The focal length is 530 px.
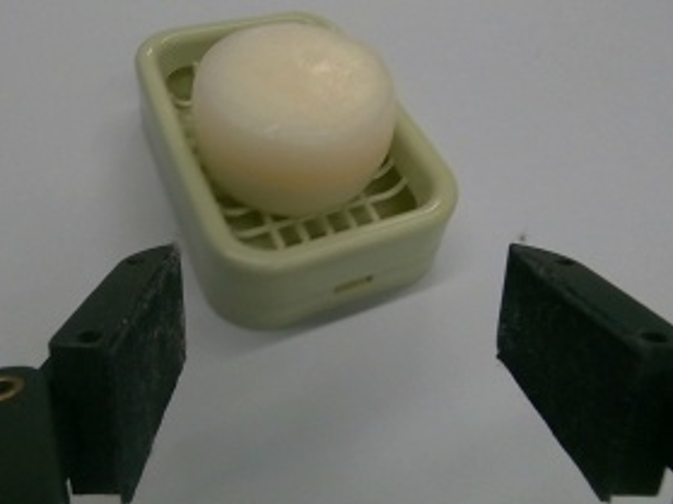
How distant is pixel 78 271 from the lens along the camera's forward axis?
17.2 centimetres

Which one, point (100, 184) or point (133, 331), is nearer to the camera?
point (133, 331)

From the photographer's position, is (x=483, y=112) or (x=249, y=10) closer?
(x=483, y=112)

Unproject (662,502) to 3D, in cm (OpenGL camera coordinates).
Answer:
(9.0, -7.0, -15.5)

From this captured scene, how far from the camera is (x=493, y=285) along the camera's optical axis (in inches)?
7.67

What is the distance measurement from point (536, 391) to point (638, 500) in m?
0.09

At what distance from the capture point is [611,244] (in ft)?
0.70

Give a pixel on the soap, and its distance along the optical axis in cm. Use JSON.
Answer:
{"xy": [295, 114], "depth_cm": 15.5}

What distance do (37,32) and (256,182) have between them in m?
0.17

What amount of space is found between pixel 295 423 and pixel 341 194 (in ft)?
0.23

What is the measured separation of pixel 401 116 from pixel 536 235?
7.2 cm

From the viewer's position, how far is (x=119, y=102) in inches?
8.76

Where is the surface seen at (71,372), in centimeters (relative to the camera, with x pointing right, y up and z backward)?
(-3.5, -1.6, -6.7)

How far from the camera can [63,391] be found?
0.221ft

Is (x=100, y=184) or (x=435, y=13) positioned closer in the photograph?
(x=100, y=184)

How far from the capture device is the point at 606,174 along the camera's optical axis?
238 mm

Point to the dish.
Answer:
(295, 239)

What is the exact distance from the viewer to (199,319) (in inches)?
6.65

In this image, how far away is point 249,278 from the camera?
0.494 ft
